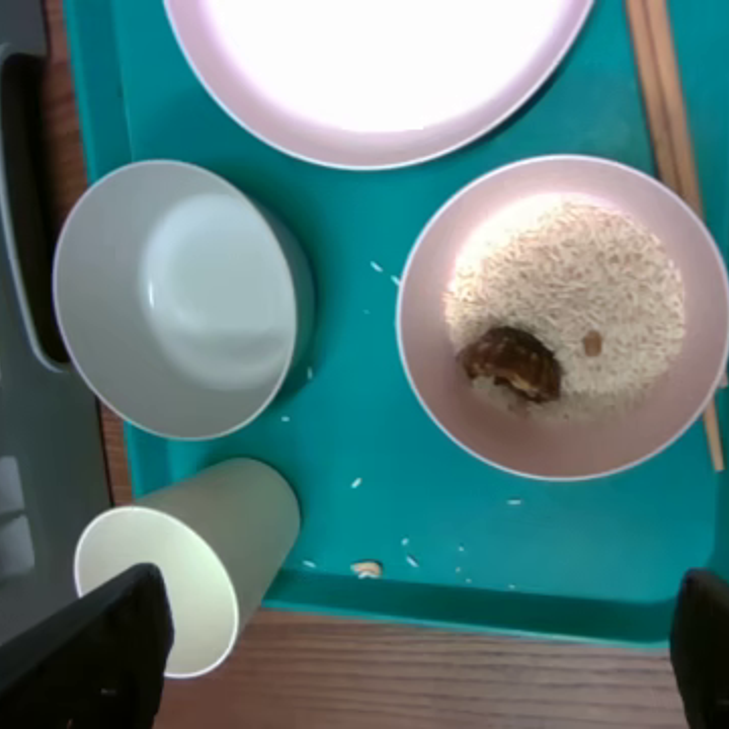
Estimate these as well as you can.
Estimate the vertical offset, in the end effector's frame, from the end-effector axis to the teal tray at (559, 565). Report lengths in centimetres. 14.4 cm down
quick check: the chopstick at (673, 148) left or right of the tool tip right
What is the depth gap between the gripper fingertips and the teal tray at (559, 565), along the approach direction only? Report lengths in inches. approximately 6.7 in
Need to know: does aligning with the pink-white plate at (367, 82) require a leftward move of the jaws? yes
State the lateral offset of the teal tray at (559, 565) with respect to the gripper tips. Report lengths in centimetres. 6.6 cm to the right
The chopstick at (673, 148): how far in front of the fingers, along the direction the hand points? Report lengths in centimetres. approximately 19.4 cm
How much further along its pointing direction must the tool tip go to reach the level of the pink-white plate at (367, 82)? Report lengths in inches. approximately 9.1 in
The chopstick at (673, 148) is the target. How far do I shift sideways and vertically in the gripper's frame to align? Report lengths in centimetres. 9.8 cm to the right; 4.1 cm up
